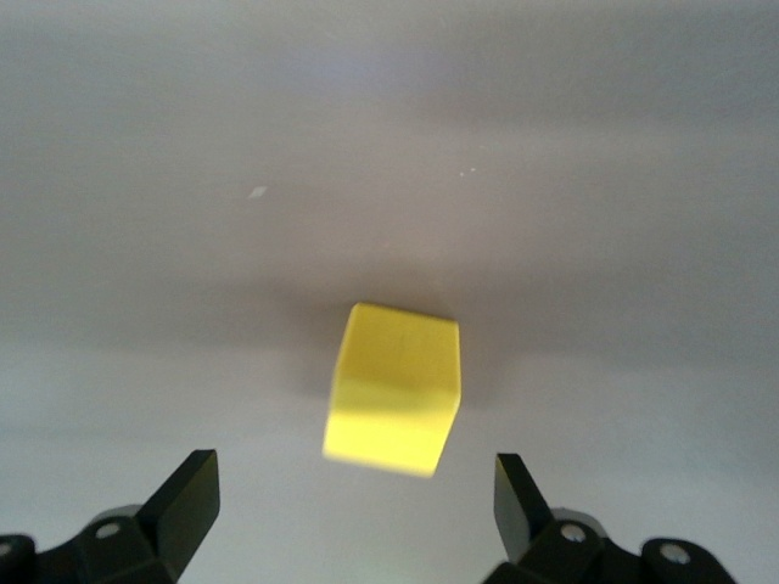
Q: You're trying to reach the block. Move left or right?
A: right
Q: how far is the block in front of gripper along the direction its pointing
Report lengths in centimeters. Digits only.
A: 2.5
